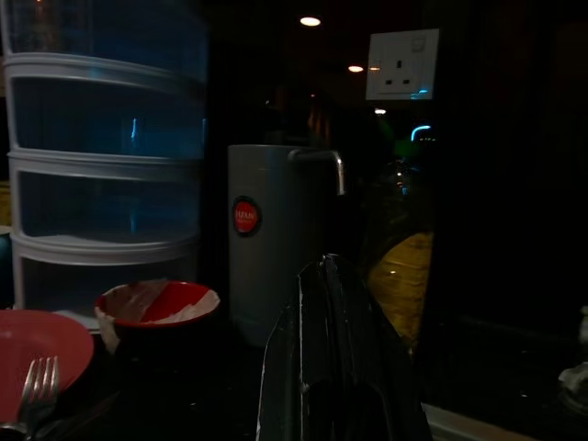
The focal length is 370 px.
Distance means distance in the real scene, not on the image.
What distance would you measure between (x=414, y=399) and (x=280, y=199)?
36.5cm

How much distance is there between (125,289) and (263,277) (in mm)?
164

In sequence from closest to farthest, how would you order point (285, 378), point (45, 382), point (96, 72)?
1. point (285, 378)
2. point (45, 382)
3. point (96, 72)

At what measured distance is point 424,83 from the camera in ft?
1.521

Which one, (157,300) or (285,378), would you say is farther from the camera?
(157,300)

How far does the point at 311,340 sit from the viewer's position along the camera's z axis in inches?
2.87

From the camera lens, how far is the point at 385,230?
44.8 cm

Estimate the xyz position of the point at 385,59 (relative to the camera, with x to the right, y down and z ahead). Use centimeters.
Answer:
(11.2, -19.2, 47.6)

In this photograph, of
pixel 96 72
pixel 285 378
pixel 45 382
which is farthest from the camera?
pixel 96 72

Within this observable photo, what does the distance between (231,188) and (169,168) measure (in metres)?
0.084

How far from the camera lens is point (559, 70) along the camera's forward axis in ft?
1.364

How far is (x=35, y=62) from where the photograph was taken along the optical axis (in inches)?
16.17

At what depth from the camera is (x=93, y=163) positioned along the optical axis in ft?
1.421

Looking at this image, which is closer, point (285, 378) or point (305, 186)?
point (285, 378)

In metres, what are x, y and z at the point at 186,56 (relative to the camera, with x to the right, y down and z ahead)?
(-0.156, -0.216, 0.526)

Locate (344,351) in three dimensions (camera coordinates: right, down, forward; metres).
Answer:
(0.009, 0.027, 0.072)

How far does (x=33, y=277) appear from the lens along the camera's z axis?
0.455m

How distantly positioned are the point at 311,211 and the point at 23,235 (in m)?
0.344

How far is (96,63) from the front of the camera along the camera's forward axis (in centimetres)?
41.7

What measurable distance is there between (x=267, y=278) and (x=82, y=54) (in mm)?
340

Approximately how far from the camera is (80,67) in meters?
0.412

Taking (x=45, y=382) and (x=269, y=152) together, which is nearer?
(x=45, y=382)

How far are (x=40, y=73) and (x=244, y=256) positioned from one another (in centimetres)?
30.2
